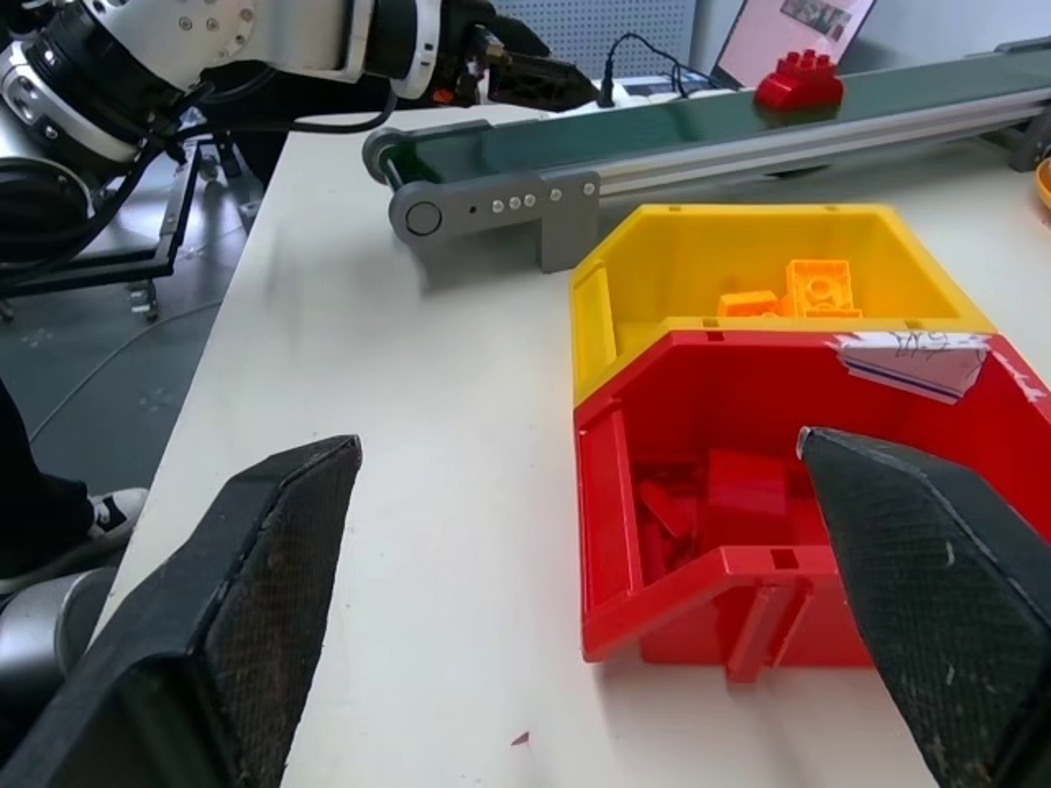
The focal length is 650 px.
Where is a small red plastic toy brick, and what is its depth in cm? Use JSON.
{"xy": [797, 81], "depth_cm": 50.6}
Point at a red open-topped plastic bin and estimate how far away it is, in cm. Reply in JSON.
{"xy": [656, 558], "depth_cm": 25.6}
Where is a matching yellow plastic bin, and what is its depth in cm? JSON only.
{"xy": [633, 270], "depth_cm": 36.9}
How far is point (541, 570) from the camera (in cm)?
26.4
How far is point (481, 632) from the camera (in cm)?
24.6
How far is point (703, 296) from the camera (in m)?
0.39
